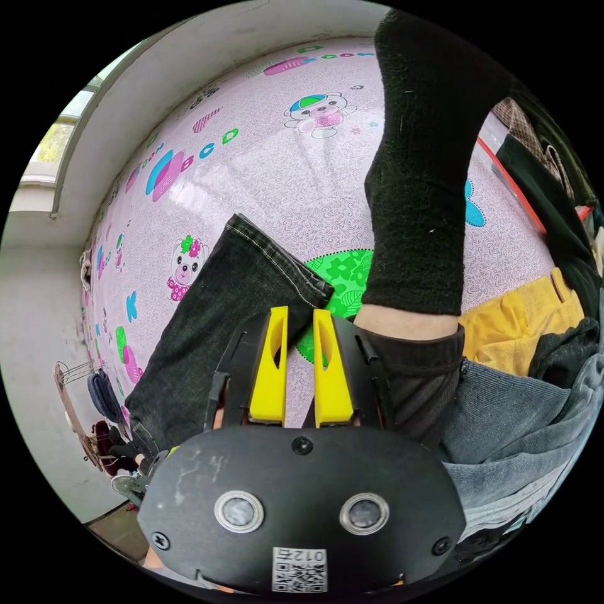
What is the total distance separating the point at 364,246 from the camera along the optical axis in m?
0.280

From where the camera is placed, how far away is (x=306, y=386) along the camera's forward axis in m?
0.321

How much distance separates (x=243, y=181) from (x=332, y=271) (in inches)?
12.15

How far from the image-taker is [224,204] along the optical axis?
35.6cm

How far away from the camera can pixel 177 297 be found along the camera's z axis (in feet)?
1.338

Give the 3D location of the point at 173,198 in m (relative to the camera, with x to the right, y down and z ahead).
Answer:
(-0.426, -0.363, 0.411)

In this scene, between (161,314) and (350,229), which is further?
(161,314)

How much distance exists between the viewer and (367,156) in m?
0.265

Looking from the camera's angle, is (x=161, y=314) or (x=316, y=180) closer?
(x=316, y=180)

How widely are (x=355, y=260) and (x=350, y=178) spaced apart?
168mm

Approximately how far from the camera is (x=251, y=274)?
12.27 inches

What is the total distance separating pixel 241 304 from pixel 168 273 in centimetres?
30.9

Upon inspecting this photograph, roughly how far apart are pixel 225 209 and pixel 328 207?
0.243 m

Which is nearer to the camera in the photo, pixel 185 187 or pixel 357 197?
pixel 357 197

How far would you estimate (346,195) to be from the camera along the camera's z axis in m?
0.284

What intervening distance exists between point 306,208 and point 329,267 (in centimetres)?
12.7

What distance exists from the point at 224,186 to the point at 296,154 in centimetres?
19.5

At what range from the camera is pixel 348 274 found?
29.0 cm

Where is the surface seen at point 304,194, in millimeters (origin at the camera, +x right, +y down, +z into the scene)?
(1, -228, 305)

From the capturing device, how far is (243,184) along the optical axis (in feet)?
1.116

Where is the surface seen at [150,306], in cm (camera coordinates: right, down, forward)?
(-50.9, -1.4, 45.4)
